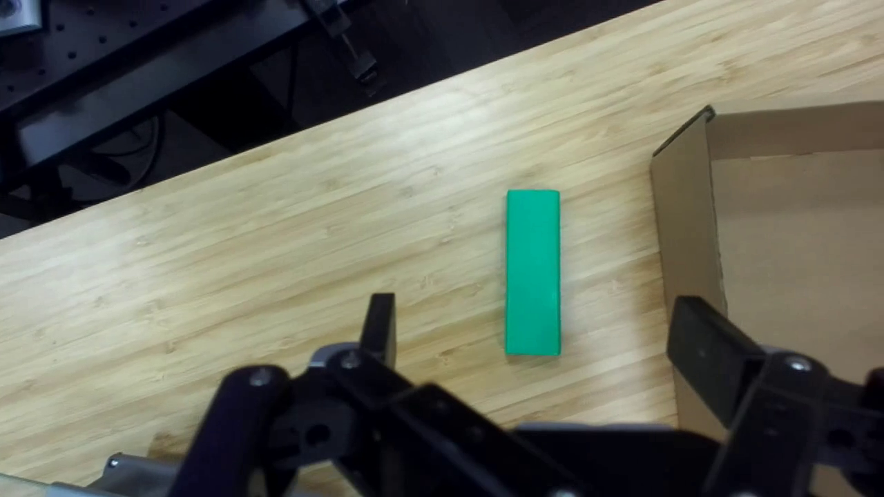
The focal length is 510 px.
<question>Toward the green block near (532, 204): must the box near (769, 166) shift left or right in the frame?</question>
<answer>left</answer>
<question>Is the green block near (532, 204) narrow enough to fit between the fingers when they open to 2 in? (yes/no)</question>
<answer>Yes</answer>
